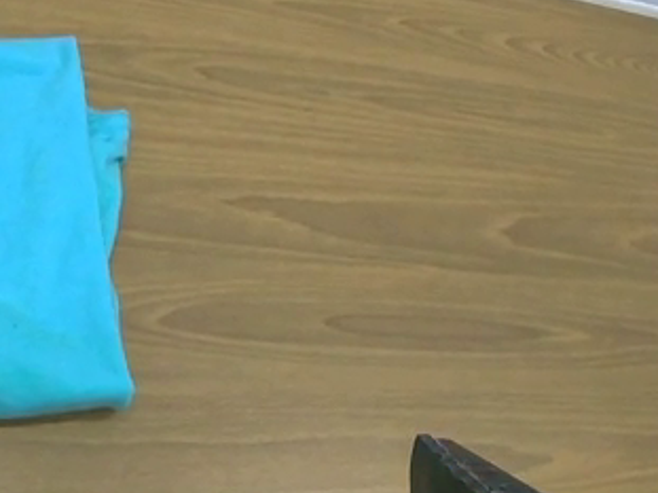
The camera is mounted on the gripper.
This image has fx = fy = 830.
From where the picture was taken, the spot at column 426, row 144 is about 22.3 inches away.
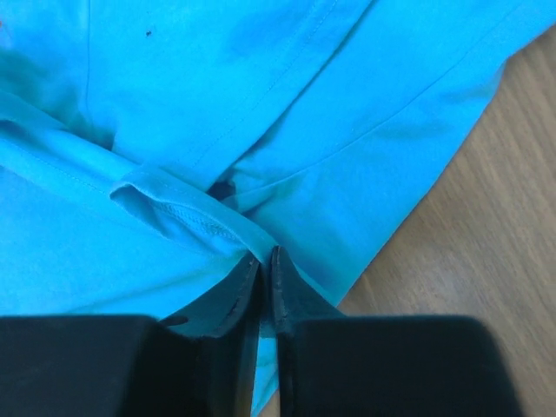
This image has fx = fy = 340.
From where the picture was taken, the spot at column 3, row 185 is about 7.6 inches away.
